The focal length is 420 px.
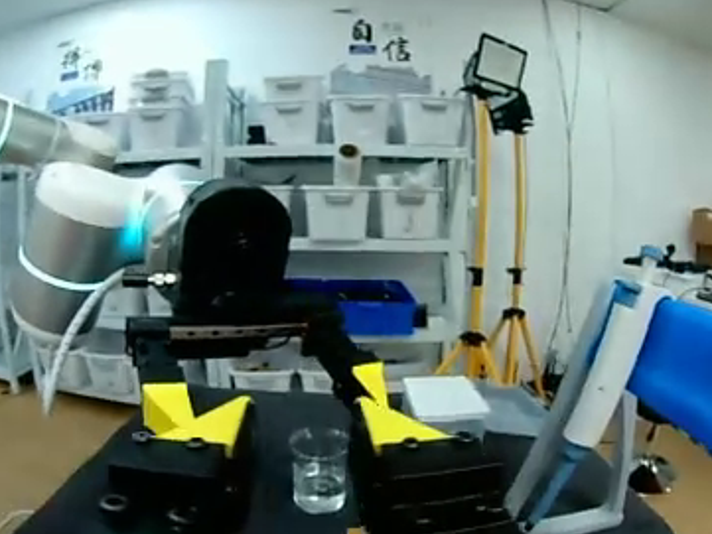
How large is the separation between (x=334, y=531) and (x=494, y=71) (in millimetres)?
1739

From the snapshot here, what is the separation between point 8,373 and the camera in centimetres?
180.8

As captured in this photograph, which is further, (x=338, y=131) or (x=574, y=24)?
(x=574, y=24)

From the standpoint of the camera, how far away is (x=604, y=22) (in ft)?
7.443

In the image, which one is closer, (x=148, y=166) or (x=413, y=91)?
(x=148, y=166)

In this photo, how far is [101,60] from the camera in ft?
7.032

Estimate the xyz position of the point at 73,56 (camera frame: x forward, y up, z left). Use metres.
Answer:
(2.121, 1.474, 1.917)

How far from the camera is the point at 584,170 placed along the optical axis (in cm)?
237.6

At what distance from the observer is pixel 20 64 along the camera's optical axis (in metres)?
2.083

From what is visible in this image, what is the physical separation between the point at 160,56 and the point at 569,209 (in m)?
2.752

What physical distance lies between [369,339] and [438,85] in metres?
1.520

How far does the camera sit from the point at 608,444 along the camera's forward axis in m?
1.703

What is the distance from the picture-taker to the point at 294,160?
2170mm

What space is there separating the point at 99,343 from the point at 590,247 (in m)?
3.050

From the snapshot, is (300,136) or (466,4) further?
(466,4)

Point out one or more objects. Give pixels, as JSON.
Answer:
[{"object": "beaker", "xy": [318, 467]}]

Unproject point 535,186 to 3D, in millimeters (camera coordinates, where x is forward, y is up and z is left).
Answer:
(2357, 481, -1111)

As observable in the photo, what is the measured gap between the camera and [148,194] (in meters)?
0.364
